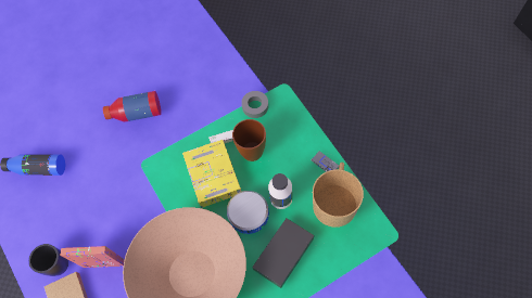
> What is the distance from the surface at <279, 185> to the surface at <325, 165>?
roughly 16 cm
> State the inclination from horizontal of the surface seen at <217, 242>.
roughly 45 degrees
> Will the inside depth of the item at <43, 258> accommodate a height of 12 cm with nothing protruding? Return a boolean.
false
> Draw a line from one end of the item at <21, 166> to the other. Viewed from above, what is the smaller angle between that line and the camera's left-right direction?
roughly 2 degrees
